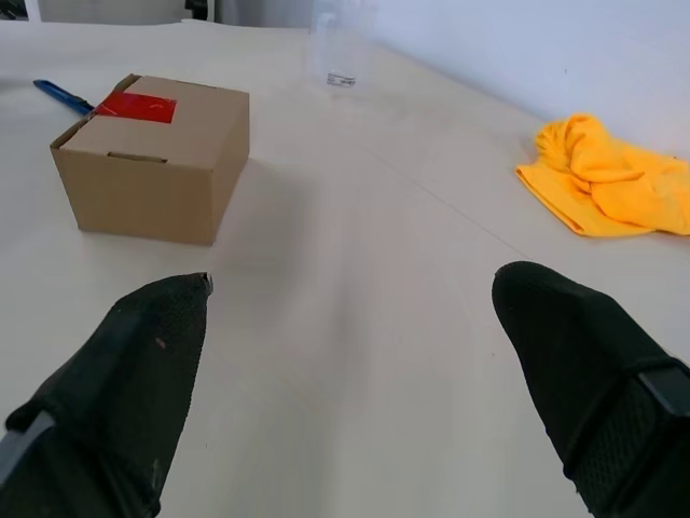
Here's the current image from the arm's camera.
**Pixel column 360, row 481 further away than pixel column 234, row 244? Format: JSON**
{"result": false}

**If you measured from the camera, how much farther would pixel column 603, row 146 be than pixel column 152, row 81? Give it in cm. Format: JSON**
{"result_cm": 14.7}

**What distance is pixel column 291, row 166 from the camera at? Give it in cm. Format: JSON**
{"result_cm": 41.3}

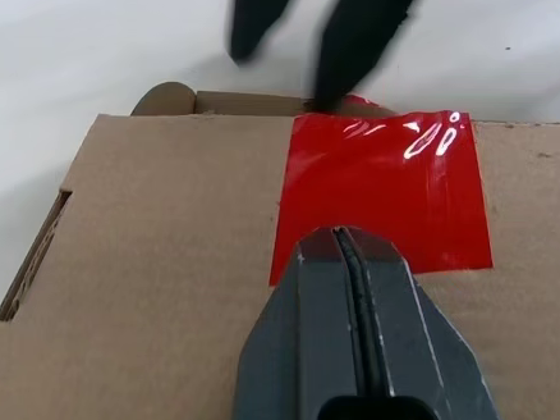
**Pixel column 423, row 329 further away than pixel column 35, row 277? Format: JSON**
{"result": false}

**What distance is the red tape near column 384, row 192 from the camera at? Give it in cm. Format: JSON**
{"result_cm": 11.4}

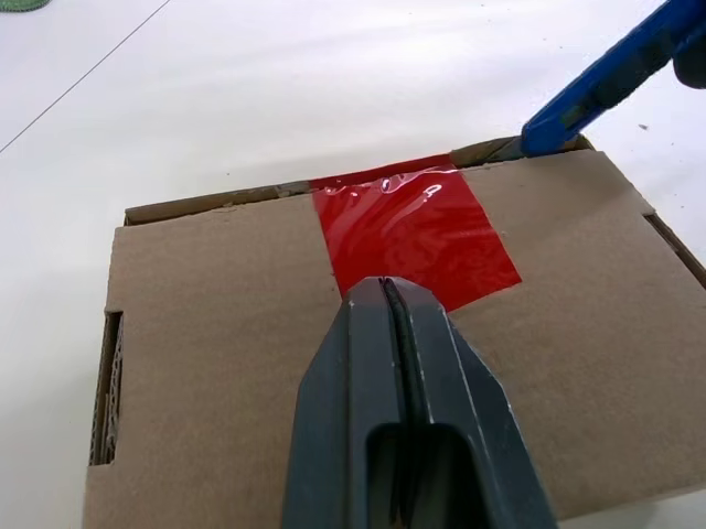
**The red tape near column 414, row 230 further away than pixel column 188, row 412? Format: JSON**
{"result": true}

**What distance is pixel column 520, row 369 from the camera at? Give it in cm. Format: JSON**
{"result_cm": 9.8}

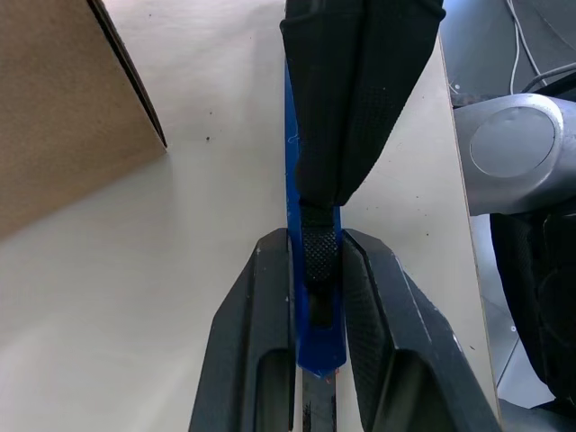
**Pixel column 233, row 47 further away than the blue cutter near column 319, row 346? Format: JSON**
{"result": true}

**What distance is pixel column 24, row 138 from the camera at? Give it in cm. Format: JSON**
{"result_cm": 8.0}

